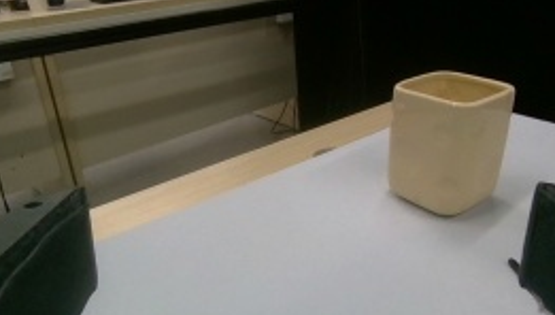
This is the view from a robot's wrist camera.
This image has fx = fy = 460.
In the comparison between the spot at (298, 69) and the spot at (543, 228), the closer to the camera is the spot at (543, 228).
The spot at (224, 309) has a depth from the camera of 324 millimeters.
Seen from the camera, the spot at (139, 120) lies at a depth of 1589 millimeters.
